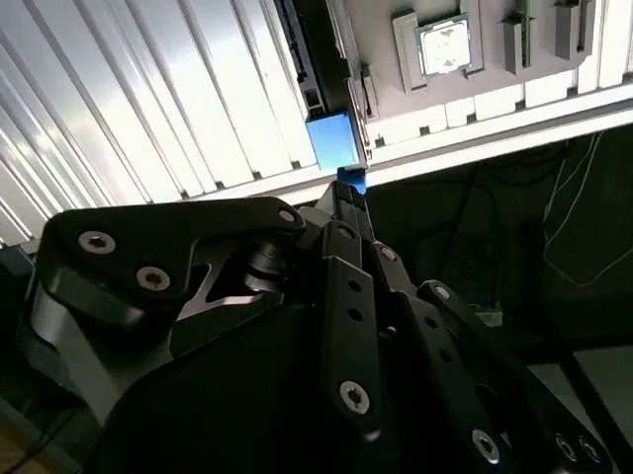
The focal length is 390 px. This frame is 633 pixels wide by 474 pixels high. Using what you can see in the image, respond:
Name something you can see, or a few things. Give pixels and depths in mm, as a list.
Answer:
- processor chip (442, 44): 283 mm

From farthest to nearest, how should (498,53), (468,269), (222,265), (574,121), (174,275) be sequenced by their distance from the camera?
(468,269) → (574,121) → (498,53) → (222,265) → (174,275)

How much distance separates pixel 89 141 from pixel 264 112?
17.1 cm

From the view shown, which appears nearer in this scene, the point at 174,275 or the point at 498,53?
the point at 174,275

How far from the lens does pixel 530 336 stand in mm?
1584

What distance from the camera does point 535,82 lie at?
310 mm

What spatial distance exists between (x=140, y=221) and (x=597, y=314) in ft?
6.18

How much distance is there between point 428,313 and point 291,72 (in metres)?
0.27

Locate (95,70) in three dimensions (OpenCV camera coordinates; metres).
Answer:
(-0.186, -0.139, 0.327)

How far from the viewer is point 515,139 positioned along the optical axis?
0.34 meters

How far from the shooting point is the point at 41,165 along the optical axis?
0.38 meters

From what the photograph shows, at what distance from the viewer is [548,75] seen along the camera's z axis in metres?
0.30

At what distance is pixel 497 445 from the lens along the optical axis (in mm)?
68

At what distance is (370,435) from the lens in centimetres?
6.0

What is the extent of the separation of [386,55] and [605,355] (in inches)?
71.19

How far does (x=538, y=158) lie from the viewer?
119.3 centimetres

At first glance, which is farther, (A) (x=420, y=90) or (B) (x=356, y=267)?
(A) (x=420, y=90)

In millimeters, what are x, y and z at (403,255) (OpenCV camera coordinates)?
(310, 71, 1383)
